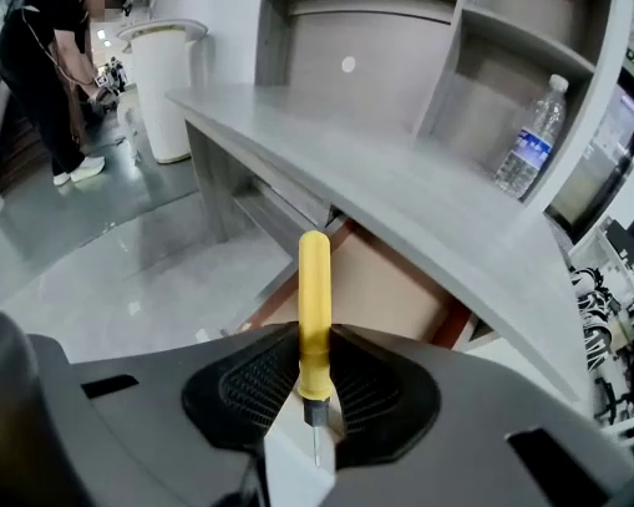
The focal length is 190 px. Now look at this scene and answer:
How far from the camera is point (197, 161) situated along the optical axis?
58.5 cm

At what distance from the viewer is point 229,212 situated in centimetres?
88.4

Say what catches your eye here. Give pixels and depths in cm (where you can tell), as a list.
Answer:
- drawer (383, 283)
- yellow-handled screwdriver (314, 297): 10.6 cm
- bent-over person (50, 60)
- water bottle (531, 140)
- white cylindrical bin (162, 84): 53.5 cm

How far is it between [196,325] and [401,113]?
3.409 ft

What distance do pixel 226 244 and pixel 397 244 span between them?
100.3 cm

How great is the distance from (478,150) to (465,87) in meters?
0.149

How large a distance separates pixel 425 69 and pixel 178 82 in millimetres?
1107

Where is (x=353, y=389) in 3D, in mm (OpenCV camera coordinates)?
(18, 70, 86)

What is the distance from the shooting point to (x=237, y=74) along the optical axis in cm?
68.9

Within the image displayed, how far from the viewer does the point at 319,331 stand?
106 mm

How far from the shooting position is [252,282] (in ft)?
2.867

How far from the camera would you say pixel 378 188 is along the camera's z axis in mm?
143

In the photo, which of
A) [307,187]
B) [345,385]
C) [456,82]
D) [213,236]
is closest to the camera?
[345,385]

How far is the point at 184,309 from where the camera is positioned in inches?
28.29

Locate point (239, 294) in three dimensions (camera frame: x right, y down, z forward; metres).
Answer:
(-0.349, 0.192, 0.821)

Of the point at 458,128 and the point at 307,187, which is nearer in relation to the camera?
the point at 307,187

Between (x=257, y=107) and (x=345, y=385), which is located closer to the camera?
(x=345, y=385)

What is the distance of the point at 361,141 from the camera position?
0.215 m
